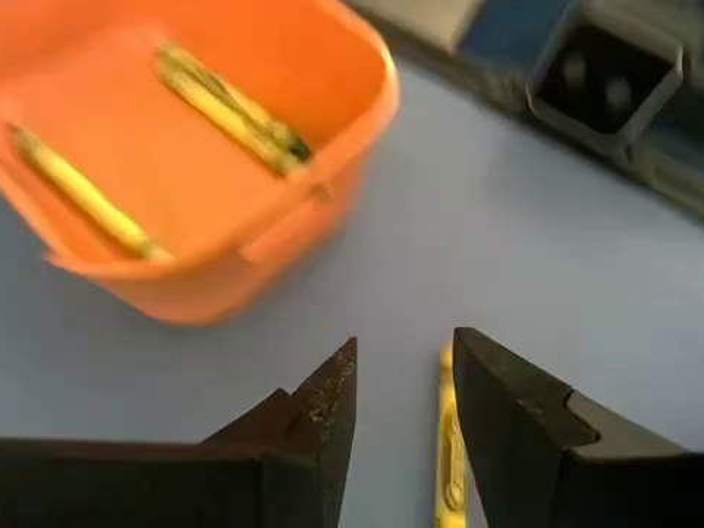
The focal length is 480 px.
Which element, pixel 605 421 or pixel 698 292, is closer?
pixel 605 421

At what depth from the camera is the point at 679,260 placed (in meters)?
0.19

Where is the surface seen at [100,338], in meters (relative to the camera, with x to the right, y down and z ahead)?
(-0.083, 0.025, 0.156)

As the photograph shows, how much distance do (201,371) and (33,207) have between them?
0.07 meters

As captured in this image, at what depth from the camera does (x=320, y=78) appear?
16.9 centimetres

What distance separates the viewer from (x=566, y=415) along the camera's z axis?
0.07 meters

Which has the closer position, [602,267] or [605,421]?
[605,421]

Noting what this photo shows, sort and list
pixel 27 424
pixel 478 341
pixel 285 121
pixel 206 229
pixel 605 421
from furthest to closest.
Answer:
pixel 285 121 > pixel 206 229 > pixel 27 424 > pixel 478 341 > pixel 605 421

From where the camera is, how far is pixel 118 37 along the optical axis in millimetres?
201

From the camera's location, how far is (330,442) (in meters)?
0.07

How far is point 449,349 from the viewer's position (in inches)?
6.37

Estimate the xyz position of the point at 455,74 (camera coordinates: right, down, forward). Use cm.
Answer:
(4.9, -9.0, 22.4)

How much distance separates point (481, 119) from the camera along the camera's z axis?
0.705 ft

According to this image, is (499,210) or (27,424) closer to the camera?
(27,424)

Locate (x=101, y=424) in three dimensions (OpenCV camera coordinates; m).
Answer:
(-0.076, 0.049, 0.143)

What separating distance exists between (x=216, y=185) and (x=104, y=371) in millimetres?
77

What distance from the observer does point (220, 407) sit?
14.8 cm

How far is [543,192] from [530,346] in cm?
6.9

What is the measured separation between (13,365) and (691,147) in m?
0.26

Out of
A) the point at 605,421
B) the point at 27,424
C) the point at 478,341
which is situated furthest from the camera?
the point at 27,424

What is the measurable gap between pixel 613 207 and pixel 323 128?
0.12 meters

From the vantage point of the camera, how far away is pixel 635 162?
7.73 inches

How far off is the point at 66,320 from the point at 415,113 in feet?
0.53
